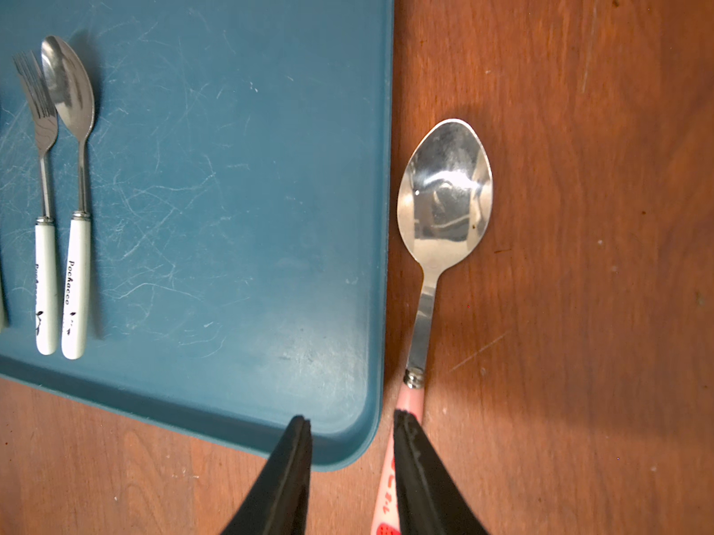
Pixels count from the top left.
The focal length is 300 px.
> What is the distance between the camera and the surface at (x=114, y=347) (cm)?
18.5
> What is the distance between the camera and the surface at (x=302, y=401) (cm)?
14.5
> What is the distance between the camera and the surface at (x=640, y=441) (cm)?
10.5
